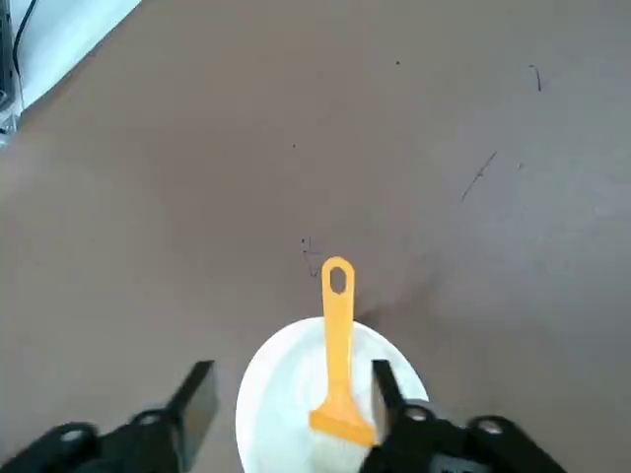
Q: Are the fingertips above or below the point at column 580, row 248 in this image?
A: below
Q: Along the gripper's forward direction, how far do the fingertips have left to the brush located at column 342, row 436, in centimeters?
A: 6.7cm
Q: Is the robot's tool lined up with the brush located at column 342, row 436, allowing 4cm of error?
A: nope
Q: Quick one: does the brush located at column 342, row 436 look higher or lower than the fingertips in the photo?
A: lower
